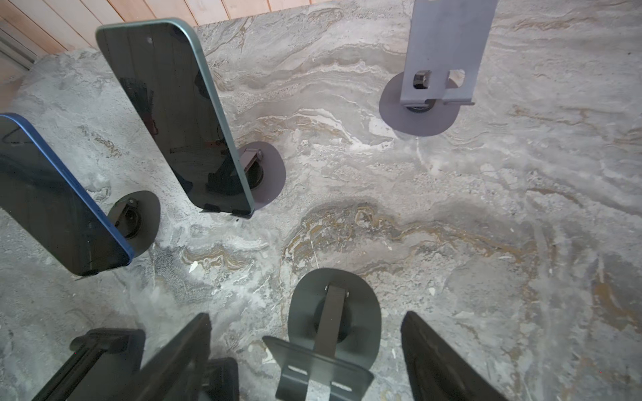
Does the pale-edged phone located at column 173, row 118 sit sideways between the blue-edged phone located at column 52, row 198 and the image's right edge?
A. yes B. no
A. yes
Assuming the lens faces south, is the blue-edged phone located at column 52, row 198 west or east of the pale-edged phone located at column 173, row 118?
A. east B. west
A. east
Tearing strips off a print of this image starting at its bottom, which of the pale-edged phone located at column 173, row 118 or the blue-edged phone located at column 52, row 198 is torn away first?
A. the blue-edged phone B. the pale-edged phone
A. the blue-edged phone
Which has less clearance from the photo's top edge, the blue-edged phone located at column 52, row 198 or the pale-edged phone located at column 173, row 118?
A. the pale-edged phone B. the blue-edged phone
A. the pale-edged phone
